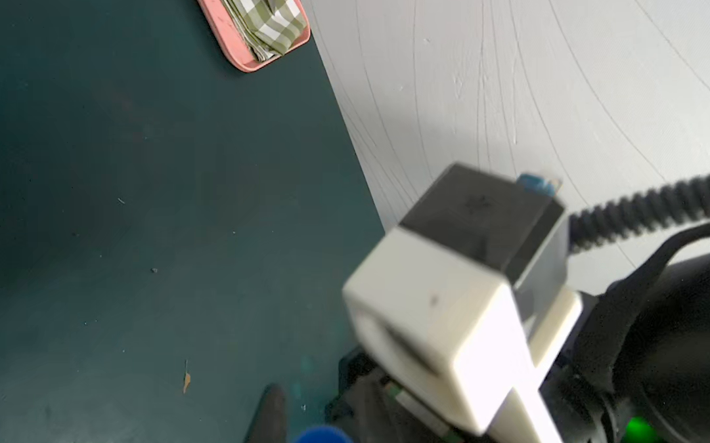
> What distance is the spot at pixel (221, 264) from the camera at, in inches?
16.1
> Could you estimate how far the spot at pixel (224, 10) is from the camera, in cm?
46.6
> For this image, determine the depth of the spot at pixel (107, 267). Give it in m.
0.311
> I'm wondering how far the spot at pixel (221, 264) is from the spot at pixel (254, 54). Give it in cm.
24.2
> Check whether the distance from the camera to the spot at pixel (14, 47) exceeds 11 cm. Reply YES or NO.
YES
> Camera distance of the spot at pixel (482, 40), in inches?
24.3
